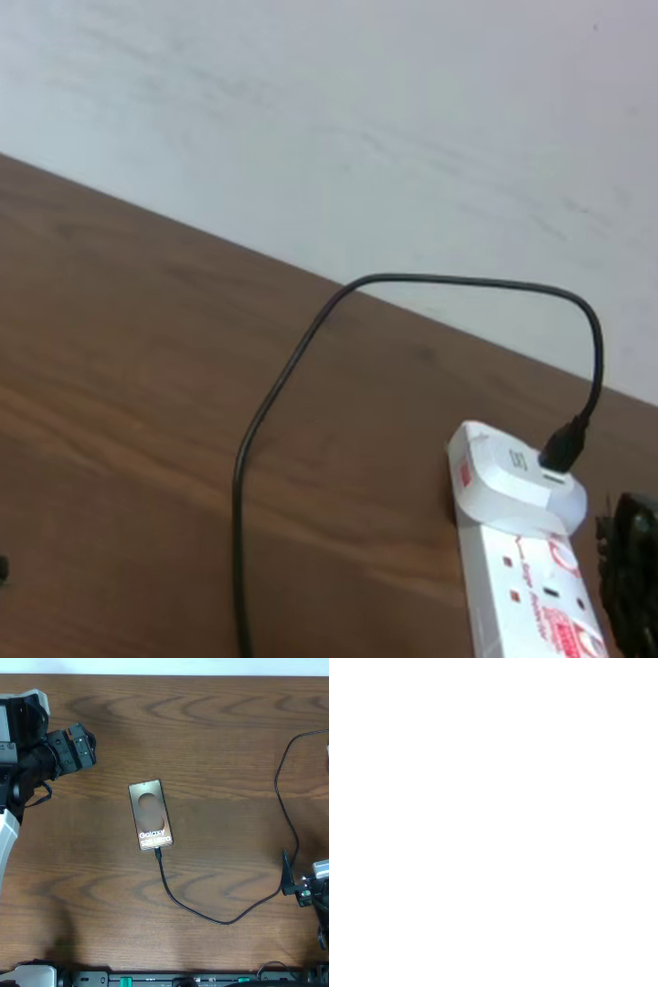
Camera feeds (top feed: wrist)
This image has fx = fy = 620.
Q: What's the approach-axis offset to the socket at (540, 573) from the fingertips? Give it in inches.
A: 6.8 inches.
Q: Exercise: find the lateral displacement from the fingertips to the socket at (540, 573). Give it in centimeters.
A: 13.7 centimeters right.
